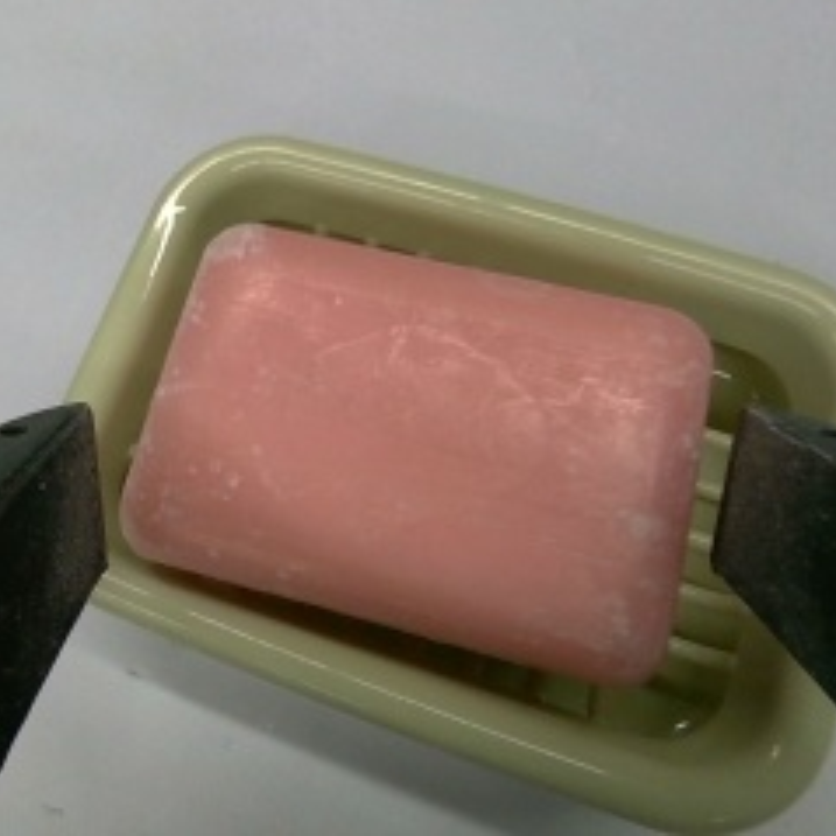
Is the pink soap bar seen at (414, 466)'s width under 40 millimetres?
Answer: no
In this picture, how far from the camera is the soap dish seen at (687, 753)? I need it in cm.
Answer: 10.4 centimetres
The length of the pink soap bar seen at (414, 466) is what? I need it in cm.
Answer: 7.5 centimetres
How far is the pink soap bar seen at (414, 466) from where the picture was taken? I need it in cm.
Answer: 10.3 centimetres
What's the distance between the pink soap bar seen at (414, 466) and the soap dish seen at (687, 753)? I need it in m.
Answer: 0.055 metres
